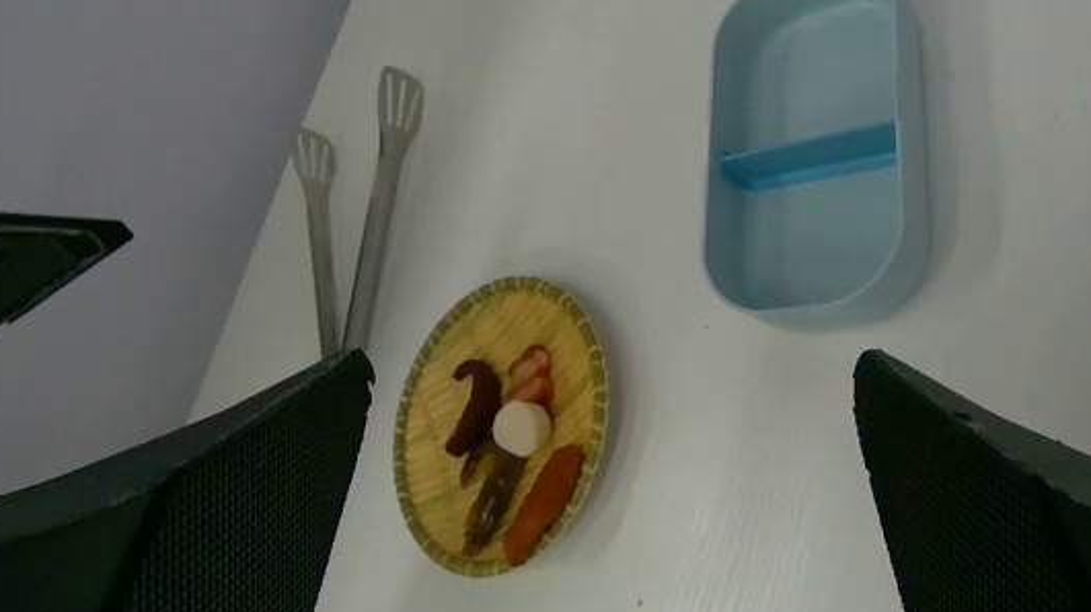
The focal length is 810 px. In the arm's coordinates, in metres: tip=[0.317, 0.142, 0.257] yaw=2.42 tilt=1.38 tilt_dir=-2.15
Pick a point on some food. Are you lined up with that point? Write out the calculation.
Food: at (555, 483)
Going straight down, the gripper lands at: (974, 515)
Gap right in the image ~ -0.205 m
Gap up in the image ~ 0.032 m
Image right, in the arm's axes = (cos(yaw), sin(yaw)) = (cos(2.42), sin(2.42)) = (-0.751, 0.661)
Image up, in the arm's axes = (-sin(yaw), cos(yaw)) = (-0.661, -0.751)
Move = gap right * image right + gap up * image up = -0.205 * (-0.751, 0.661) + 0.032 * (-0.661, -0.751) = (0.133, -0.160) m
Target = tip + move = (0.317, 0.142) + (0.133, -0.160) = (0.450, -0.018) m
Distance to move = sqrt(0.133**2 + (-0.160)**2) = 0.208 m
Lined up (within 0.02 m)? 0.208 >= 0.02, so no
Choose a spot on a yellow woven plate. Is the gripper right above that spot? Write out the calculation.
Yellow woven plate: at (506, 317)
Going straight down, the gripper lands at: (974, 515)
Gap right in the image ~ -0.260 m
Gap up in the image ~ 0.144 m
Image right, in the arm's axes = (cos(yaw), sin(yaw)) = (cos(2.42), sin(2.42)) = (-0.751, 0.661)
Image up, in the arm's axes = (-sin(yaw), cos(yaw)) = (-0.661, -0.751)
Move = gap right * image right + gap up * image up = -0.260 * (-0.751, 0.661) + 0.144 * (-0.661, -0.751) = (0.100, -0.280) m
Target = tip + move = (0.317, 0.142) + (0.100, -0.280) = (0.417, -0.138) m
Distance to move = sqrt(0.100**2 + (-0.280)**2) = 0.297 m
Lined up (within 0.02 m)? 0.297 >= 0.02, so no
